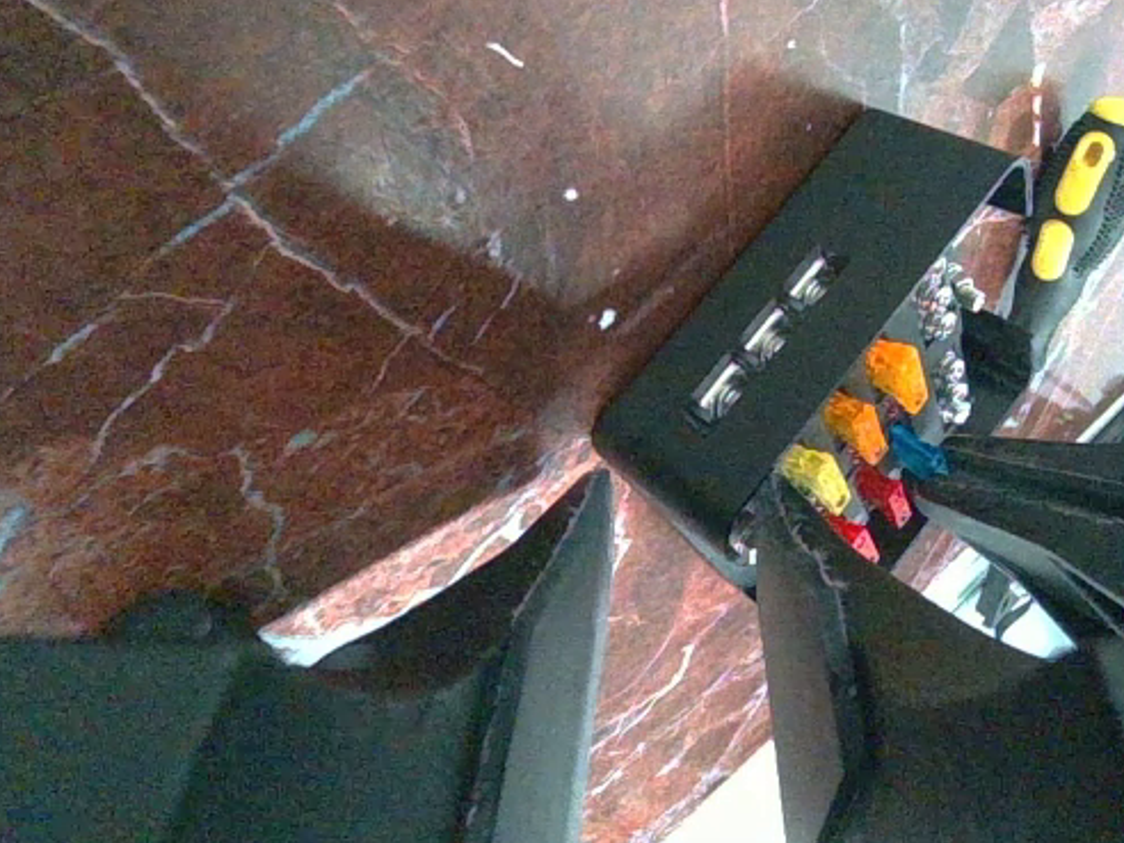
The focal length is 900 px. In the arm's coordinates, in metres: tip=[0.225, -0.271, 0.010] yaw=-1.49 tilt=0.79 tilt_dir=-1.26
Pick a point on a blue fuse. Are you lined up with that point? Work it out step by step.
Blue fuse: pixel (924, 460)
Spot straight below the gripper: (648, 480)
Error right in the image ≈ 0.062 m
Error up in the image ≈ -0.027 m, ignoring height (the point only appears above the landing spot because of the viewpoint)
Image right, in the arm's axes = (cos(yaw), sin(yaw)) = (cos(-1.49), sin(-1.49)) = (0.081, -0.997)
Image up, in the arm's axes = (-sin(yaw), cos(yaw)) = (0.997, 0.081)
Move = error right × image right + error up × image up = 0.062 × (0.081, -0.997) + (-0.027) × (0.997, 0.081) = (-0.022, -0.064) m
Goal = tip + move = (0.225, -0.271) + (-0.022, -0.064) = (0.203, -0.335) m
Distance to move = √((-0.022)² + (-0.064)²) = 0.068 m
Lined up (within 0.02 m)? 0.068 ≥ 0.02, so no
